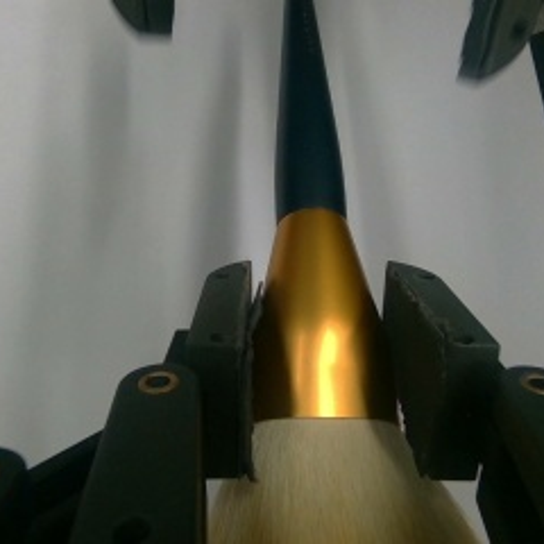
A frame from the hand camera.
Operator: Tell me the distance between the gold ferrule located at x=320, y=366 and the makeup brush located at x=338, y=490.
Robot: roughly 0.7 inches
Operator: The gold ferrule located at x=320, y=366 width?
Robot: roughly 0.8 inches
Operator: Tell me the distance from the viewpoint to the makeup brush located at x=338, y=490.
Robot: roughly 2.5 inches
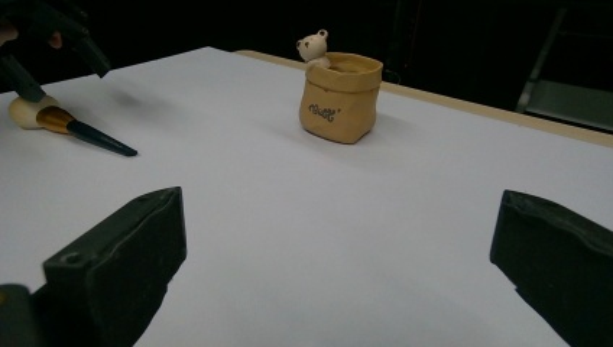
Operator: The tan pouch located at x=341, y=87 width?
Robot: roughly 3.0 inches
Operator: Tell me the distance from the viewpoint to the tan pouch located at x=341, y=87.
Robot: roughly 11.9 inches
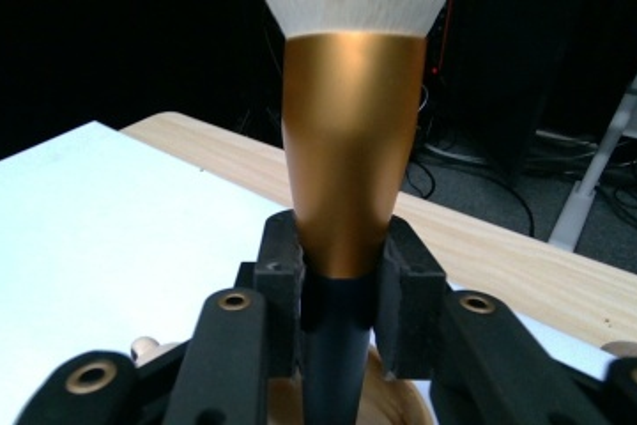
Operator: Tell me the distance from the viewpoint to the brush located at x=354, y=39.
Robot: roughly 2.4 inches
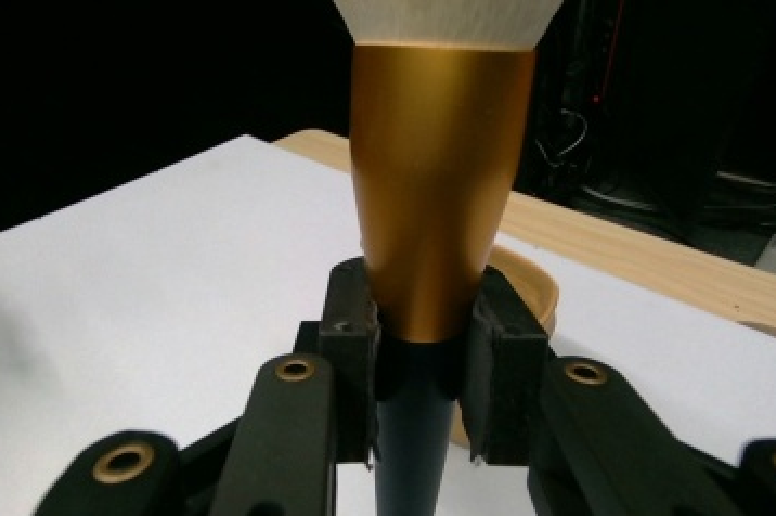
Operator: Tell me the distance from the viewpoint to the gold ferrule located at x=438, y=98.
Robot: roughly 2.4 inches
